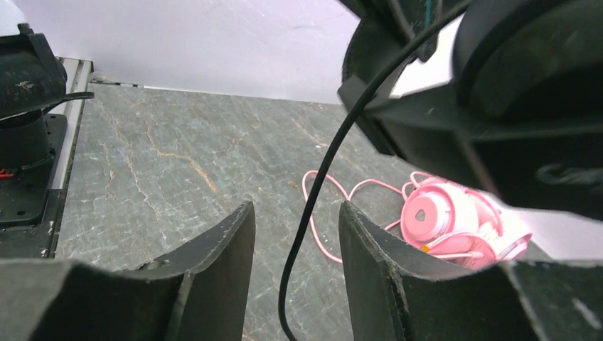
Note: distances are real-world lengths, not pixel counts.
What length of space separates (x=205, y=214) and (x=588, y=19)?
0.378 meters

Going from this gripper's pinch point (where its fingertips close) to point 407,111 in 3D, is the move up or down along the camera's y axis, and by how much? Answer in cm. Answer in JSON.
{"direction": "up", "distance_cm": 3.4}

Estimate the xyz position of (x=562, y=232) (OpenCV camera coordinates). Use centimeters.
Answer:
(46.3, 10.8, 53.6)

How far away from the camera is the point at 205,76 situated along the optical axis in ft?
2.262

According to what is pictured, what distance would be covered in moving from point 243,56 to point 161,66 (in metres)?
0.174

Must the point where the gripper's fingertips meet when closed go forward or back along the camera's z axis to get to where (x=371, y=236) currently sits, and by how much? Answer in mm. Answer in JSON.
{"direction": "back", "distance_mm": 54}

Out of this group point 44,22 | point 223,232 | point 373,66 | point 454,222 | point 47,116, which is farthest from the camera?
point 44,22

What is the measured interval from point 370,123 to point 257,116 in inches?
20.40

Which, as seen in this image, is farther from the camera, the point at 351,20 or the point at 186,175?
the point at 351,20

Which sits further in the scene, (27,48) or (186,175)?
(186,175)

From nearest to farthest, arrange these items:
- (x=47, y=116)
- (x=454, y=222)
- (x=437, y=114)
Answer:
1. (x=437, y=114)
2. (x=454, y=222)
3. (x=47, y=116)

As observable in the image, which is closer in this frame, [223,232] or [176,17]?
[223,232]

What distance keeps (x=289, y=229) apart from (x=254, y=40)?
0.464 m

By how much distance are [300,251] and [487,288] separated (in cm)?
35.2

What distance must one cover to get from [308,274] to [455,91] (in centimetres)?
31.7

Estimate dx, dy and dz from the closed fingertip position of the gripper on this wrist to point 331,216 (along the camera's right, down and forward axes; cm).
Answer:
(4.6, 4.8, 29.5)

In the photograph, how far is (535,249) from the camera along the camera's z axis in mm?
534

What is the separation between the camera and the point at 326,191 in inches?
19.18

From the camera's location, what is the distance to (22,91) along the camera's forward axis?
0.276 metres

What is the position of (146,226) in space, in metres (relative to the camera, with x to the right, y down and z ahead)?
(-0.172, 0.061, 0.343)

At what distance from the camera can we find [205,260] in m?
0.078

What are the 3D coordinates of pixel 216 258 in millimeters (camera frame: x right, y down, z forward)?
(-22, 23, 80)

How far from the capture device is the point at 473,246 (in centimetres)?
37.1

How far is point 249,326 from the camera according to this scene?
0.290 m

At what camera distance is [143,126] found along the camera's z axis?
1.577 ft

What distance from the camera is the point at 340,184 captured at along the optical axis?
0.515 m

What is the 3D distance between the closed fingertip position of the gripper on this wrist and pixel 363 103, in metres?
0.061
